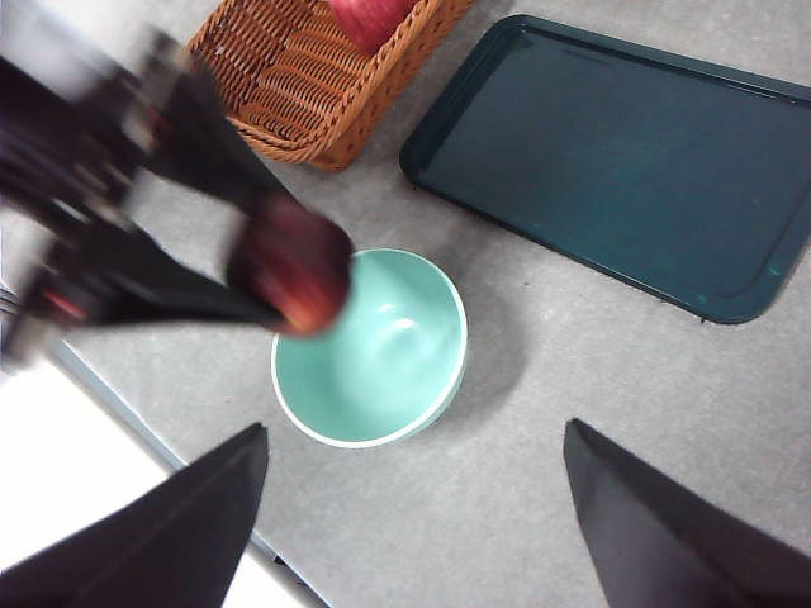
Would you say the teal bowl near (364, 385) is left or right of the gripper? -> Left
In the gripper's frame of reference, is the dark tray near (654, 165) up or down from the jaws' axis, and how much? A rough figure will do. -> Up by 21 mm
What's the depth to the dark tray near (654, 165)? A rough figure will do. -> 369 mm
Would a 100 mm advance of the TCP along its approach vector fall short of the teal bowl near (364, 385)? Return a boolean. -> True
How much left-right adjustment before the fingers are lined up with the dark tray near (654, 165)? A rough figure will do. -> Right by 153 mm
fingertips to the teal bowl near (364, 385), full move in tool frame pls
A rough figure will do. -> Left by 34 mm, down by 116 mm, forward by 229 mm
